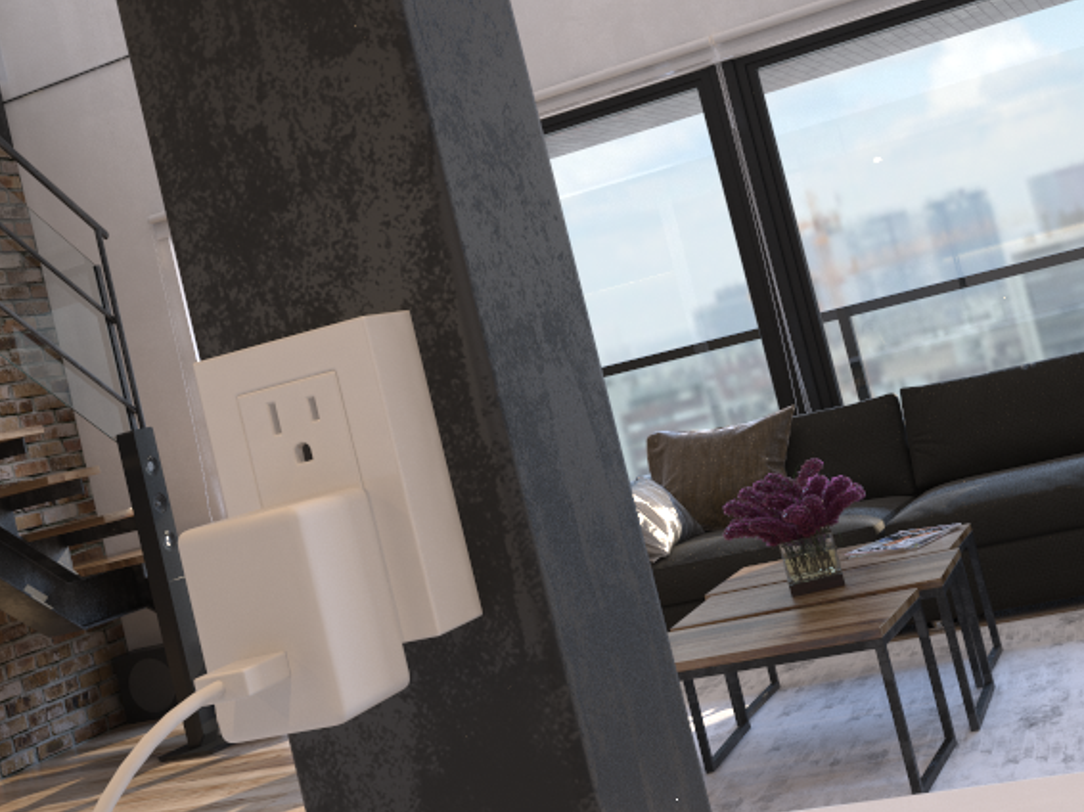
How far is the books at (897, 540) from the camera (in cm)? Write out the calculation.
Opposite edges: (845, 554), (963, 526)
Real span ≈ 32.5 cm
Apparent span = √((963 − 845)² + (554 − 526)²) = 121 px
Focal length ≈ 1700 px
Depth = focal length × real span / apparent span = 1700 × 32.5 / 121 = 456.6 cm
